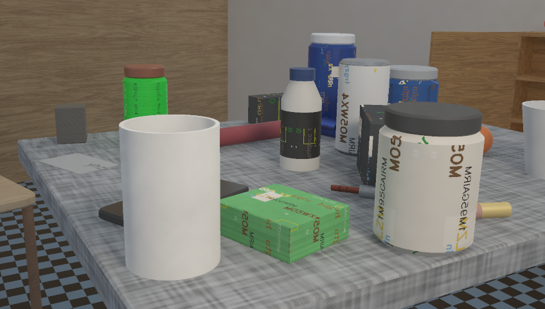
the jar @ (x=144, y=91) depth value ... 0.778 meters
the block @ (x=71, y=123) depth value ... 0.776 meters
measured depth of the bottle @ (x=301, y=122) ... 0.655 meters
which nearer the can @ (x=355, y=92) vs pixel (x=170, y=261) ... pixel (x=170, y=261)
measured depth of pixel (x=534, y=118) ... 0.644 meters
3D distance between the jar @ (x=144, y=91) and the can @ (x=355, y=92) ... 0.285 meters
